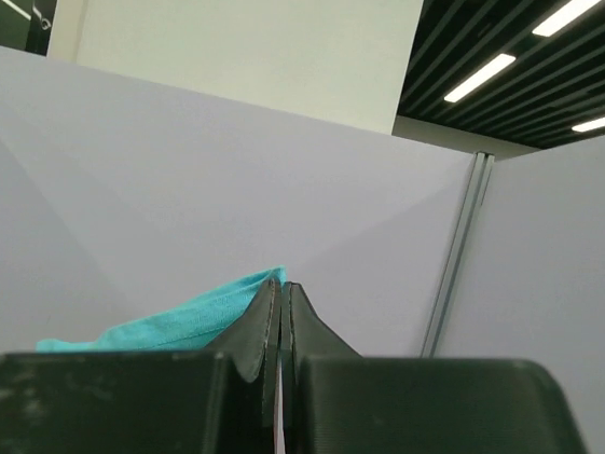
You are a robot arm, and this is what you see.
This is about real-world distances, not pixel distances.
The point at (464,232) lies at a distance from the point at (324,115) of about 48.7cm.
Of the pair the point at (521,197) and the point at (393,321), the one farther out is the point at (393,321).
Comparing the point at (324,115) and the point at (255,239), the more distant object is the point at (324,115).
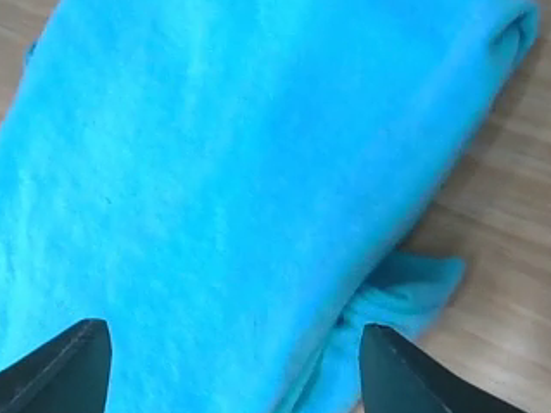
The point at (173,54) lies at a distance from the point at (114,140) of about 3.9cm.
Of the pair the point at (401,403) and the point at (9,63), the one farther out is the point at (9,63).
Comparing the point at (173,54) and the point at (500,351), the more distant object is the point at (173,54).
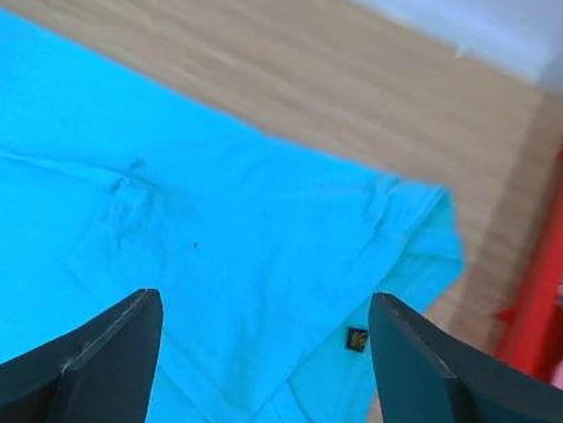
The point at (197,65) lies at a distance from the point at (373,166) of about 16.8cm.
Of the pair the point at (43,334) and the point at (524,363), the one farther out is the point at (43,334).
